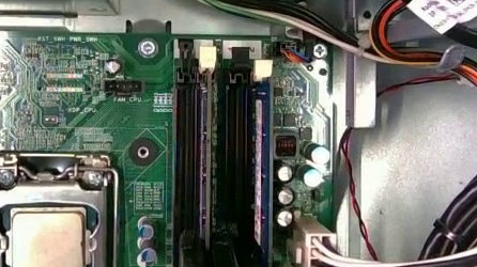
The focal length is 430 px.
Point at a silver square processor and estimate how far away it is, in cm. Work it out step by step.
Location: (46, 258)
Endpoints: (9, 247), (85, 247)
Apparent size = 85 - 9 = 76 px
True size ≈ 3.1 cm
Depth = focal length * true size / apparent size = 430 * 3.1 / 76 = 17.5 cm
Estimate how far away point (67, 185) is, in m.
0.171
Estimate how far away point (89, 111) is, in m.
0.177
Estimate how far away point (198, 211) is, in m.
0.168
